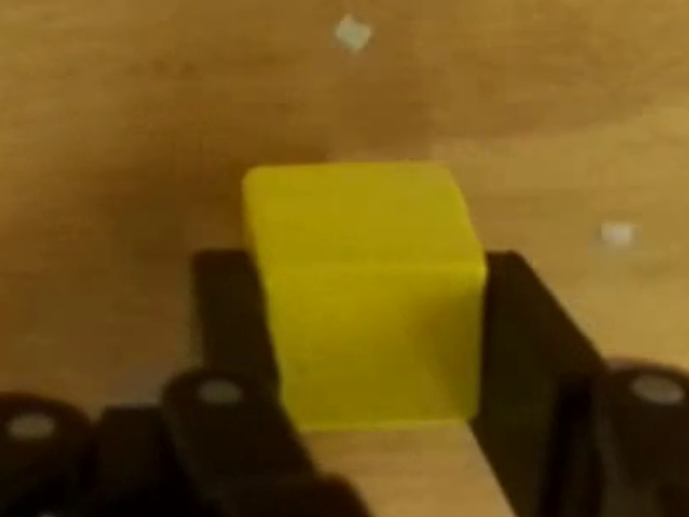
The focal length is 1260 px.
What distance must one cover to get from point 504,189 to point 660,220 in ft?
0.081

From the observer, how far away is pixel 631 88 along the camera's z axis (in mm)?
189

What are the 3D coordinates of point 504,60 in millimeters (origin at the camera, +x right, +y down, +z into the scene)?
(22, -28, 184)

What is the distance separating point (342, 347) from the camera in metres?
0.158

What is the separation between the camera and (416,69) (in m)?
0.181

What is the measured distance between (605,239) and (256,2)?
63 mm

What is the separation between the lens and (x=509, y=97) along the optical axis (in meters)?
0.185

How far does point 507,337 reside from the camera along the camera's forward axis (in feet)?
0.510

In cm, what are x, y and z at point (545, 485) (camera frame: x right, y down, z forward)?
(2.2, 2.5, 14.4)

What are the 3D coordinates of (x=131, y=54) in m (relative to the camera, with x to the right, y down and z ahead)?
(-0.029, -0.028, 0.170)

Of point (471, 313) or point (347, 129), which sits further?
point (347, 129)

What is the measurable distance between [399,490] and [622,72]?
0.231 feet

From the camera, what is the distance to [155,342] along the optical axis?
0.182 meters

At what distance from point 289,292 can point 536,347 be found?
0.030m

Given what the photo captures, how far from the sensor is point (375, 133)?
0.182 m

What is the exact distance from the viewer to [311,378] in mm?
158

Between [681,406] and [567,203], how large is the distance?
6.4 cm

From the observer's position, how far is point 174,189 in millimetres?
177

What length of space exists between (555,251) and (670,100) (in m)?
0.027
